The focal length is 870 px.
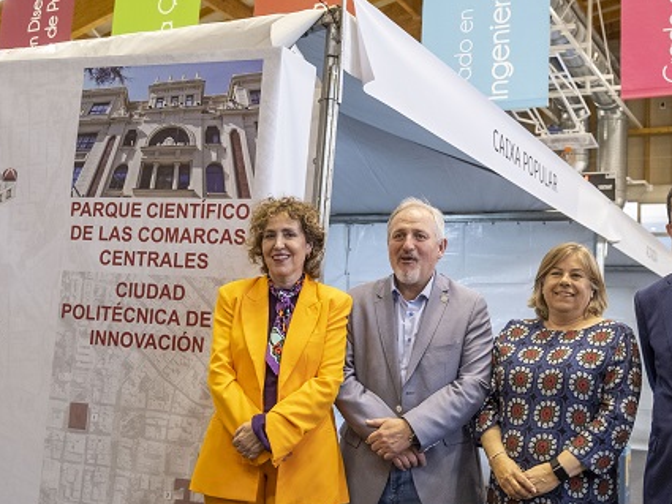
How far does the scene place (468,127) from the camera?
335cm

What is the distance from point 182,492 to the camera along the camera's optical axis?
250cm

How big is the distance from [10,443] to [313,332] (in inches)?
46.4

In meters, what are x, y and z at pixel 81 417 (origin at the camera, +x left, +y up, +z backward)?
(0.76, -0.50, -2.67)

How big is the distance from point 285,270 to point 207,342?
1.59ft

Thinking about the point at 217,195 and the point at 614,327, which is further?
the point at 217,195

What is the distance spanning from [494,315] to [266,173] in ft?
12.3

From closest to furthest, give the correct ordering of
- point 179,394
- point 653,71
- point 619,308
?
point 179,394, point 653,71, point 619,308

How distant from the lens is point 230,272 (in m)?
2.52

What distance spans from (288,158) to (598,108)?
12.3 metres

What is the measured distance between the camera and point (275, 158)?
8.19ft

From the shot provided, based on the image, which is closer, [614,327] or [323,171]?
[614,327]

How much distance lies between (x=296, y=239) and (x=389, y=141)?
1855 mm

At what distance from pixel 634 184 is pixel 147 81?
14.0 metres

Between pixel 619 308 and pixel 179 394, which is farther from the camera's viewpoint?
pixel 619 308

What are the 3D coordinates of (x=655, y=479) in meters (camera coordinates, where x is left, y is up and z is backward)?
(-0.73, -0.52, -2.00)

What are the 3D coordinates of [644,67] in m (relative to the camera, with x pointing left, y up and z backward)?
(-1.42, 0.85, -3.96)

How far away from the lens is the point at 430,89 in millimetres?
3022

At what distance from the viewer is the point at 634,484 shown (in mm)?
7115

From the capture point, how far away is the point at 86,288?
272 cm

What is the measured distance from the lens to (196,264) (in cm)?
257

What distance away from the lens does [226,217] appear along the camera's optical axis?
253 cm

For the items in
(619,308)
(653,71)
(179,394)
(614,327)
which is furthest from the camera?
(619,308)
